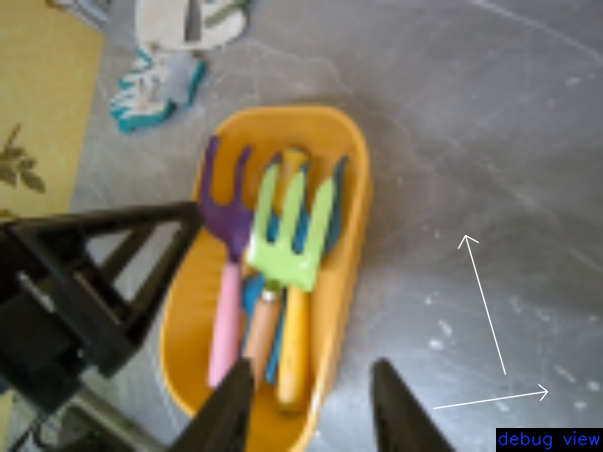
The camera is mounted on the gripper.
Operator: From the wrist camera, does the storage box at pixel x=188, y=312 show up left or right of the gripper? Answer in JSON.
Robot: {"result": "left"}
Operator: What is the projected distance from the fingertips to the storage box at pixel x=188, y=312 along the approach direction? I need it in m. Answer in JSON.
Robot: {"result_m": 0.122}
